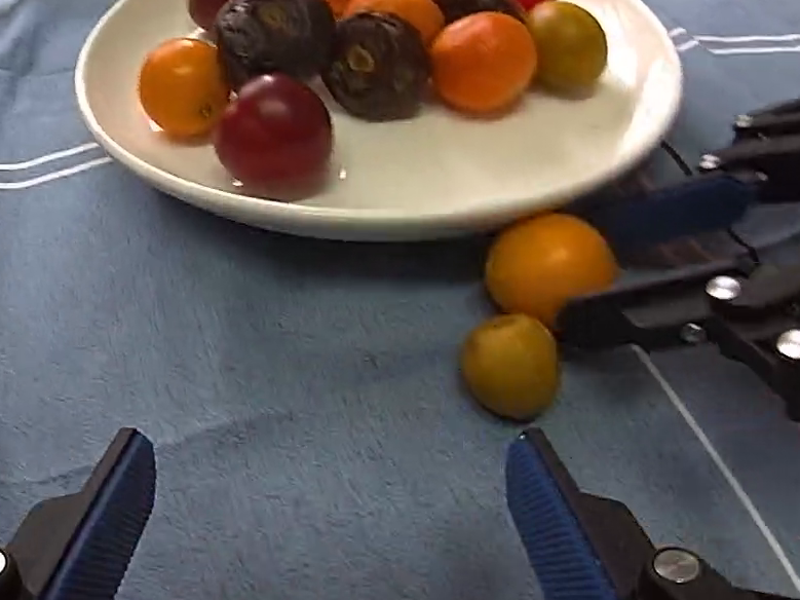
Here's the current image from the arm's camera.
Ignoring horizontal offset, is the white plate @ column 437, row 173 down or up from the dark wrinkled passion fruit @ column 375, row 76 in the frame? Down.
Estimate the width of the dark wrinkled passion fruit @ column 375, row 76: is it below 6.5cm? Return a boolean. True
